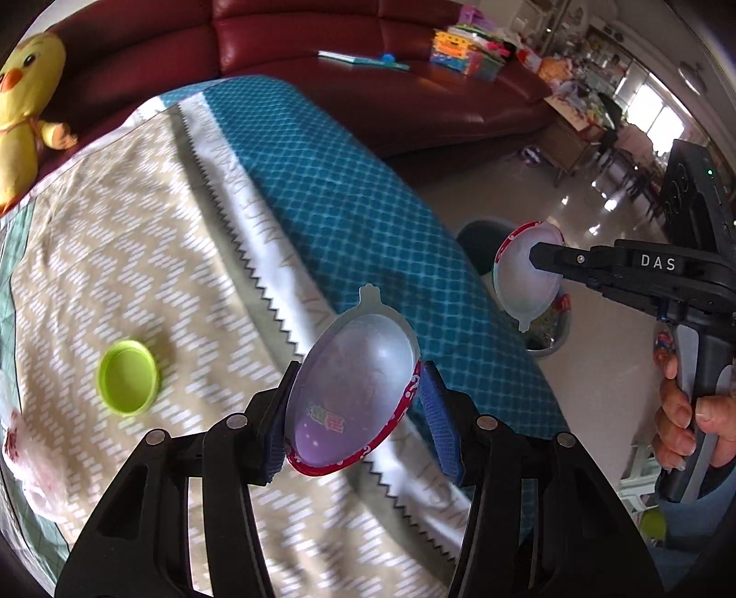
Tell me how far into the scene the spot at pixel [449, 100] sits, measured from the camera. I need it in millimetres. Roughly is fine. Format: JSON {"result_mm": 725}
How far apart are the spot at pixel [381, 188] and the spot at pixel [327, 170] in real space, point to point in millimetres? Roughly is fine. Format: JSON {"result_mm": 59}
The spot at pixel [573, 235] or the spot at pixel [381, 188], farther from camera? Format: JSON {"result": "spot at pixel [573, 235]"}
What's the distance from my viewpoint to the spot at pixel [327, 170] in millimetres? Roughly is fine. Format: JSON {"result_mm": 268}
